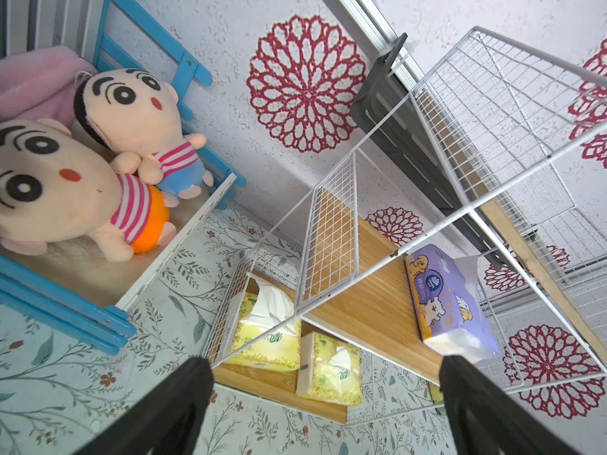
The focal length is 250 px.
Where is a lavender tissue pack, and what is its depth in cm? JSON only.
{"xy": [455, 327], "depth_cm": 30.9}
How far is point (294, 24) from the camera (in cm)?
38.4
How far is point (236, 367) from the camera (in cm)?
39.4
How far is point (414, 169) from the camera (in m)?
0.407
